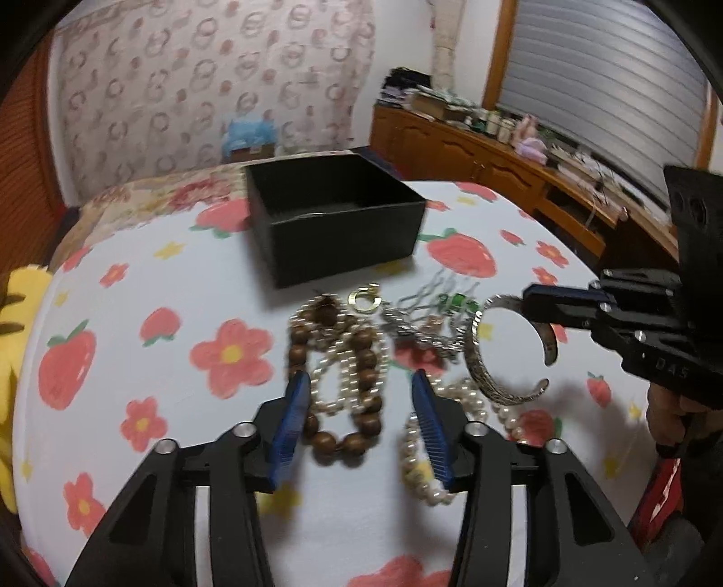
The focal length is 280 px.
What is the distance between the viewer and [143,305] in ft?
0.57

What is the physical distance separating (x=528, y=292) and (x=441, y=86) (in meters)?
2.21

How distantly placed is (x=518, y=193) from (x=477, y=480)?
4.742ft

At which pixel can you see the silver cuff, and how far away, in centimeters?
(505, 347), 19.0 centimeters

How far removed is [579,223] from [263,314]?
1.29 metres

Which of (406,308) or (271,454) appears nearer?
(271,454)

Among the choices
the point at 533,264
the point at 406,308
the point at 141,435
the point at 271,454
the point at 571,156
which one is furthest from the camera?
the point at 571,156

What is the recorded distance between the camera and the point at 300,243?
0.18 metres

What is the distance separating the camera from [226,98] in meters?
1.32

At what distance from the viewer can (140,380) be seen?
0.13m

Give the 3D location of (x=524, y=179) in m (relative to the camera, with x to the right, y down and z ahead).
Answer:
(0.793, -0.619, 1.078)

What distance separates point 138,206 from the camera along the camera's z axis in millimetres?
789

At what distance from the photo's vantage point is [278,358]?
163 millimetres

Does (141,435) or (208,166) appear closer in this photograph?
(141,435)

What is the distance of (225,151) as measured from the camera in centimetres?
150.5

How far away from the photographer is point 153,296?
18.0 centimetres

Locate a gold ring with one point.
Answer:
[363,297]

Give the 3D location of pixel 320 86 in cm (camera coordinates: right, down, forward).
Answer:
(-29.7, -160.0, 153.4)

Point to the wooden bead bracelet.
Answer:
(343, 375)

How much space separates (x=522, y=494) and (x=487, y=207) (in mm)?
375
